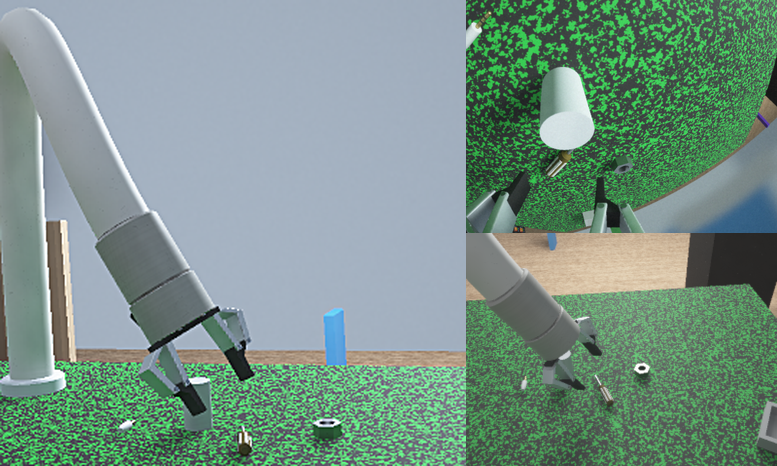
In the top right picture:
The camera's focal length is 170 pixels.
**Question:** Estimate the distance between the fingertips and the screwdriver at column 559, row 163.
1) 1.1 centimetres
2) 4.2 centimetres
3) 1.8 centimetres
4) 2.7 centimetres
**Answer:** 2

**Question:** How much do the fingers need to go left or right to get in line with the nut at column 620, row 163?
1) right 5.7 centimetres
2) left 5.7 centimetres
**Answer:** 1

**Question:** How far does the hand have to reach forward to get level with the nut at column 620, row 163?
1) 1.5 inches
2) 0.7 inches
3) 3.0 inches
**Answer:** 3

